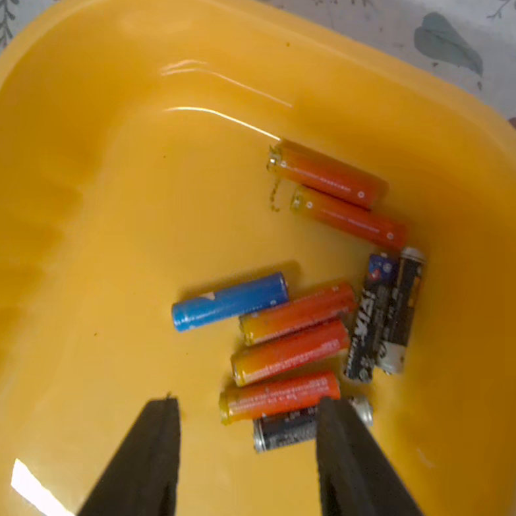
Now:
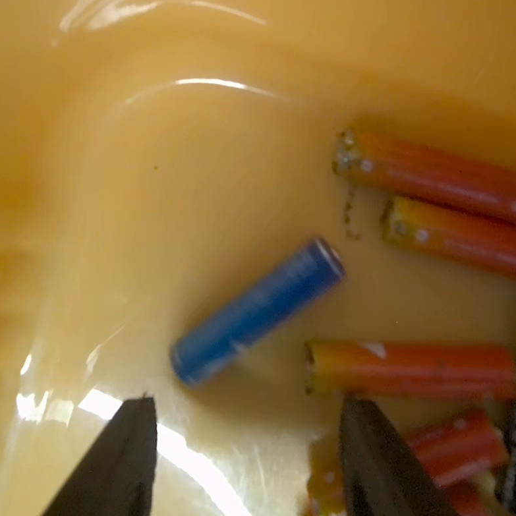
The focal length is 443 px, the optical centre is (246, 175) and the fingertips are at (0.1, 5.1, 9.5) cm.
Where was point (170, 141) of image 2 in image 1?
[174, 140]
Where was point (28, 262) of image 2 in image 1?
[78, 201]
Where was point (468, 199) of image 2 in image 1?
[337, 189]
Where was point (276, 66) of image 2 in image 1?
[240, 105]
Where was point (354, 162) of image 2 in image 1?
[277, 162]
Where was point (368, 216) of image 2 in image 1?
[284, 197]
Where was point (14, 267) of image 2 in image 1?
[71, 203]
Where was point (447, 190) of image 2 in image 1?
[326, 183]
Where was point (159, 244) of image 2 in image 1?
[159, 203]
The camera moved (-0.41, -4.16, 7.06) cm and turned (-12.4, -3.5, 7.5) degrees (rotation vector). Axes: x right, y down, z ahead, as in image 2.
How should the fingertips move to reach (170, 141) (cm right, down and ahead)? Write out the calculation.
In image 1: (174, 140)
Lens distortion: small
With the camera's turn undone = (174, 140) rotated by (12.4, 3.5, -7.5) degrees = (189, 50)
Disparity in y = 50 − 141 = -91 px
Pixels from centre = 50 − 175 = -125 px
Depth = (focal length × move down − pixels from centre × move ahead) ÷ disparity = (443 × (-4.16) − (-125) × 7.06) ÷ (-91) = (-1842.88 − (-882.5)) ÷ (-91) = -960.38 ÷ (-91) = 10.6 cm
Right of the camera = (x − centre x) × depth ÷ focal length = (170 − 246) × 10.6 ÷ 443 = -1.8 cm
Down from the camera = (y − centre y) × depth ÷ focal length = (141 − 175) × 10.6 ÷ 443 = -0.8 cm
Offset = (right, down, depth) − fingertips = (-1.8, -0.8, 10.6) − (0.1, 5.1, 9.5) = (-1.9, -5.9, 1.1) cm
Between the fingers? no
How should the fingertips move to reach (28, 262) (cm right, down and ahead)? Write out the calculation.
In image 1: (78, 201)
Lens distortion: small
With the camera's turn undone = (78, 201) rotated by (12.4, 3.5, -7.5) degrees = (106, 125)
Disparity in y = 125 − 262 = -137 px
Pixels from centre = 125 − 175 = -50 px
Depth = (focal length × move down − pixels from centre × move ahead) ÷ disparity = (443 × (-4.16) − (-50) × 7.06) ÷ (-137) = (-1842.88 − (-353)) ÷ (-137) = -1489.88 ÷ (-137) = 10.9 cm
Right of the camera = (x − centre x) × depth ÷ focal length = (28 − 246) × 10.9 ÷ 443 = -5.4 cm
Down from the camera = (y − centre y) × depth ÷ focal length = (262 − 175) × 10.9 ÷ 443 = 2.1 cm
Offset = (right, down, depth) − fingertips = (-5.4, 2.1, 10.9) − (0.1, 5.1, 9.5) = (-5.5, -3.0, 1.4) cm
Between the fingers? no
